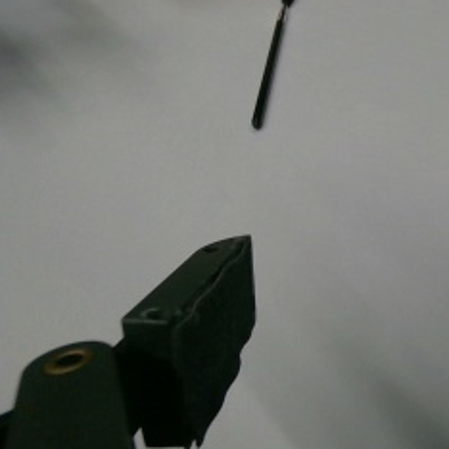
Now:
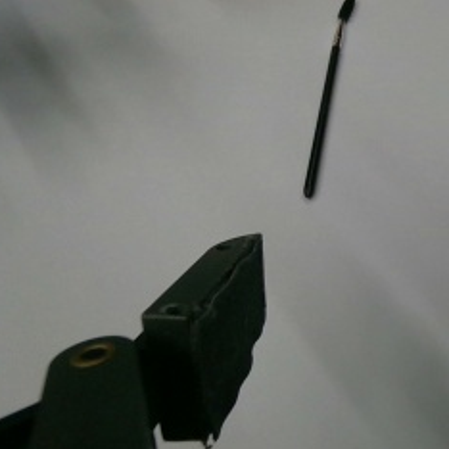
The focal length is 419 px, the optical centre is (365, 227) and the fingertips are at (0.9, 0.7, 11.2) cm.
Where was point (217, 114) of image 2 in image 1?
[174, 79]
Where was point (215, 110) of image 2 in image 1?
[172, 76]
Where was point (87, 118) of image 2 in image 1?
[56, 92]
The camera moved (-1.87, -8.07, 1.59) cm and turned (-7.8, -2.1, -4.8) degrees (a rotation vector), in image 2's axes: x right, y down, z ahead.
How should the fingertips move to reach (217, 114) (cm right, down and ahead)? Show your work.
Same point in image 1: (174, 79)
Lens distortion: small
With the camera's turn undone = (174, 79) rotated by (7.8, 2.1, 4.8) degrees = (197, -2)
Disparity in y = -2 − 114 = -116 px
Pixels from centre = -2 − 227 = -229 px
Depth = (focal length × move down − pixels from centre × move ahead) / disparity = (419 × (-8.07) − (-229) × 1.59) / (-116) = (-3381.33 − (-364.11)) / (-116) = -3017.22 / (-116) = 26.0 cm
Right of the camera = (x − centre x) × depth / focal length = (217 − 365) × 26.0 / 419 = -9.2 cm
Down from the camera = (y − centre y) × depth / focal length = (114 − 227) × 26.0 / 419 = -7.0 cm
From the fingertips = (right, down, depth) − fingertips = (-9.2, -7.0, 26.0) − (0.9, 0.7, 11.2) = (-10.1, -7.7, 14.8) cm
Between the fingers? no
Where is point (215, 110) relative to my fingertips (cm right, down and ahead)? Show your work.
Same point in image 1: (172, 76)
Lens distortion: small
With the camera's turn undone = (172, 76) rotated by (7.8, 2.1, 4.8) degrees = (195, -5)
Disparity in y = -5 − 110 = -115 px
Pixels from centre = -5 − 227 = -232 px
Depth = (focal length × move down − pixels from centre × move ahead) / disparity = (419 × (-8.07) − (-232) × 1.59) / (-115) = (-3381.33 − (-368.88)) / (-115) = -3012.45 / (-115) = 26.2 cm
Right of the camera = (x − centre x) × depth / focal length = (215 − 365) × 26.2 / 419 = -9.4 cm
Down from the camera = (y − centre y) × depth / focal length = (110 − 227) × 26.2 / 419 = -7.3 cm
From the fingertips = (right, down, depth) − fingertips = (-9.4, -7.3, 26.2) − (0.9, 0.7, 11.2) = (-10.3, -8.0, 15.0) cm
Between the fingers? no
